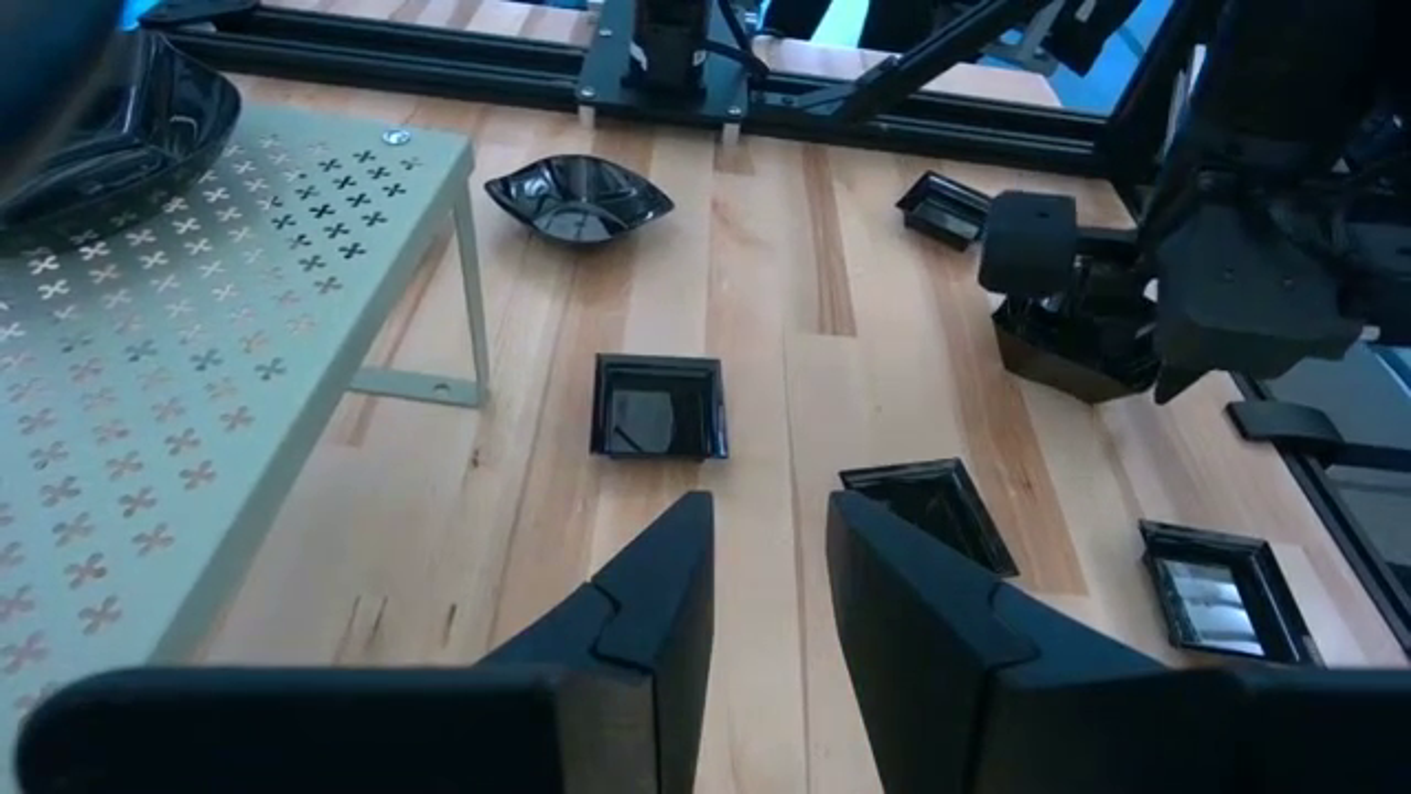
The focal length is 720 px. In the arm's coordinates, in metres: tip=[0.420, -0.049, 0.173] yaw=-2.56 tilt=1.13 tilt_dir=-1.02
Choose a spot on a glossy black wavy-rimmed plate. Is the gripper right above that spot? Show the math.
Glossy black wavy-rimmed plate: at (148, 135)
Spot straight below the gripper: below the picture
Error right in the picture ≈ -0.166 m
Error up in the picture ≈ 0.127 m
Picture right, in the arm's axes = (cos(yaw), sin(yaw)) = (cos(-2.56), sin(-2.56)) = (-0.836, -0.549)
Picture up, in the arm's axes = (-sin(yaw), cos(yaw)) = (0.549, -0.836)
Move = error right × picture right + error up × picture up = -0.166 × (-0.836, -0.549) + 0.127 × (0.549, -0.836) = (0.208, -0.015) m
Target = tip + move = (0.420, -0.049) + (0.208, -0.015) = (0.628, -0.064) m
Length of the move = √(0.208² + (-0.015)²) = 0.209 m
Lined up (within 0.02 m)? 0.209 ≥ 0.02, so no
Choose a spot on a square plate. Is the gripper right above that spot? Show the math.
Square plate: at (929, 492)
Spot straight below the gripper: below the picture
Error right in the picture ≈ 0.102 m
Error up in the picture ≈ 0.141 m
Picture right, in the arm's axes = (cos(yaw), sin(yaw)) = (cos(-2.56), sin(-2.56)) = (-0.836, -0.549)
Picture up, in the arm's axes = (-sin(yaw), cos(yaw)) = (0.549, -0.836)
Move = error right × picture right + error up × picture up = 0.102 × (-0.836, -0.549) + 0.141 × (0.549, -0.836) = (-0.008, -0.174) m
Target = tip + move = (0.420, -0.049) + (-0.008, -0.174) = (0.412, -0.223) m
Length of the move = √((-0.008)² + (-0.174)²) = 0.174 m
Lined up (within 0.02 m)? 0.174 ≥ 0.02, so no
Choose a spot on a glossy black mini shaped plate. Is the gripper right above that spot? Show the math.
Glossy black mini shaped plate: at (658, 395)
Spot straight below the gripper: below the picture
Error right in the picture ≈ -0.026 m
Error up in the picture ≈ 0.187 m
Picture right, in the arm's axes = (cos(yaw), sin(yaw)) = (cos(-2.56), sin(-2.56)) = (-0.836, -0.549)
Picture up, in the arm's axes = (-sin(yaw), cos(yaw)) = (0.549, -0.836)
Move = error right × picture right + error up × picture up = -0.026 × (-0.836, -0.549) + 0.187 × (0.549, -0.836) = (0.124, -0.142) m
Target = tip + move = (0.420, -0.049) + (0.124, -0.142) = (0.544, -0.191) m
Length of the move = √(0.124² + (-0.142)²) = 0.189 m
Lined up (within 0.02 m)? 0.189 ≥ 0.02, so no
